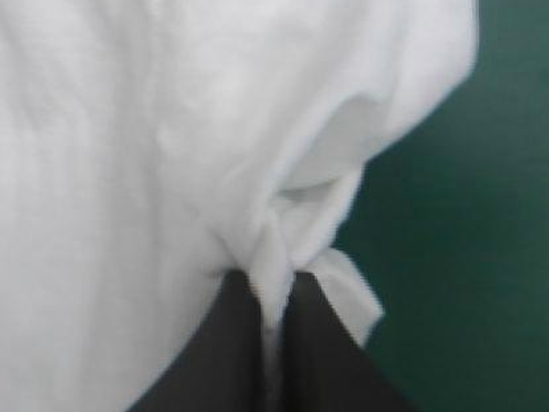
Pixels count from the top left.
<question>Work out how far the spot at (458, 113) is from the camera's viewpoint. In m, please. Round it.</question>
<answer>approximately 0.16 m</answer>
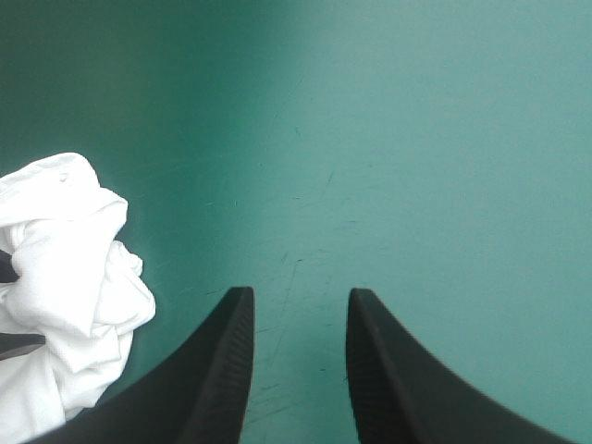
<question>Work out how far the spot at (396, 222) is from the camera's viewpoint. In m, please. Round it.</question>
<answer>approximately 0.39 m</answer>
